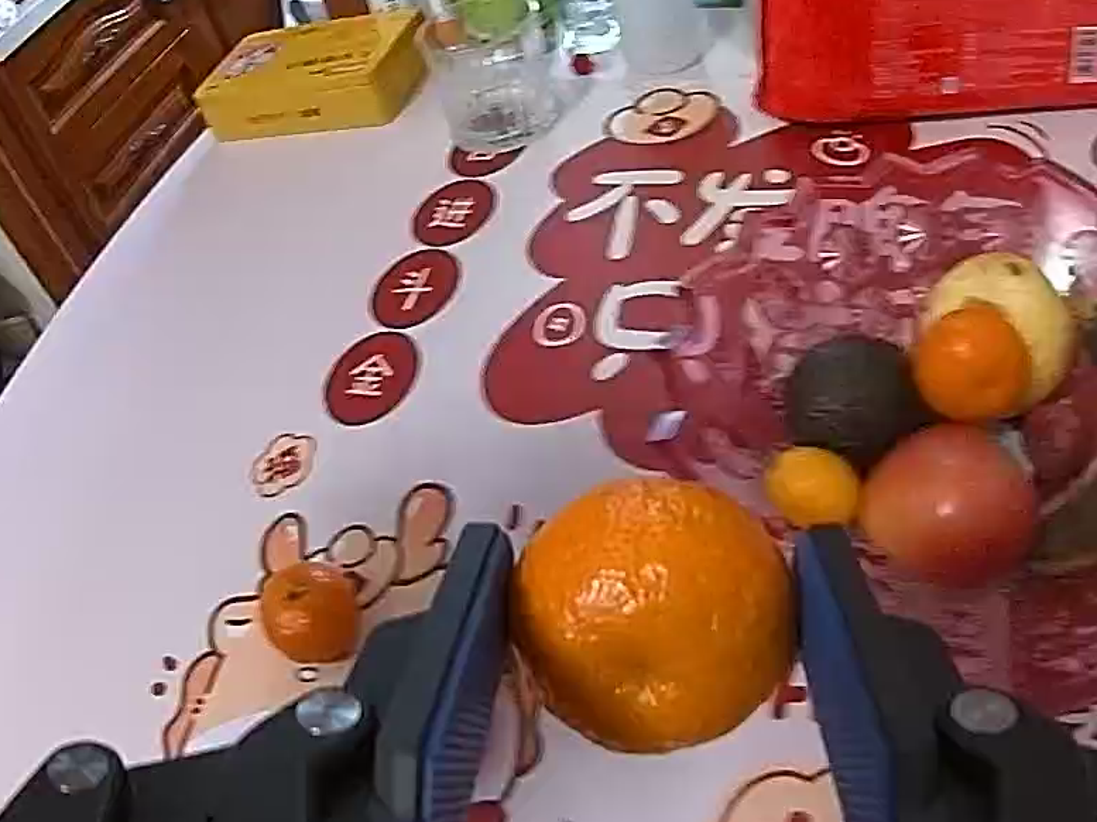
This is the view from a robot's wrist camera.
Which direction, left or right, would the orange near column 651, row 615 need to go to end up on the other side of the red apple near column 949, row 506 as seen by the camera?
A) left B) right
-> B
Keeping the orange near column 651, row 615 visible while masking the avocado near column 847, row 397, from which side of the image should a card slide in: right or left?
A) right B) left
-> A
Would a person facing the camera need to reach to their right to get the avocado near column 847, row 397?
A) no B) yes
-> A
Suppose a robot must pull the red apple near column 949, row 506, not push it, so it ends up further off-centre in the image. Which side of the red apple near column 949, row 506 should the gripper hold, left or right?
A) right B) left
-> A
